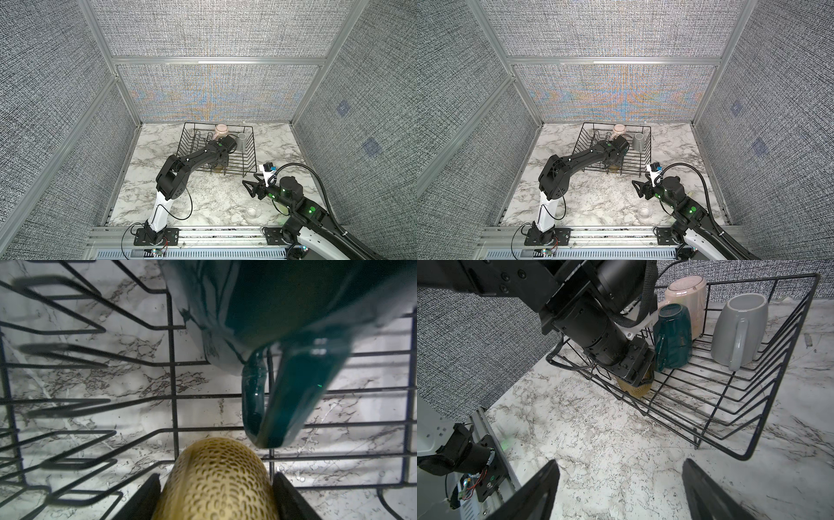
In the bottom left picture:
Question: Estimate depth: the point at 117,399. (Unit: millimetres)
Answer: The point at 117,399 sits about 156 mm away.

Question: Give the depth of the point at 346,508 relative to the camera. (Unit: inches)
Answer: Somewhere near 5.7 in.

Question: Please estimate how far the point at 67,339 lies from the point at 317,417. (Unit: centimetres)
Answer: Around 25.0 cm.

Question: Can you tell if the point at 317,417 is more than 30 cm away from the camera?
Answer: No

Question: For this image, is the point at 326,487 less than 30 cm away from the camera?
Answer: Yes

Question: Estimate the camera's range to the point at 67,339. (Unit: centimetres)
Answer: About 15.6 cm from the camera.

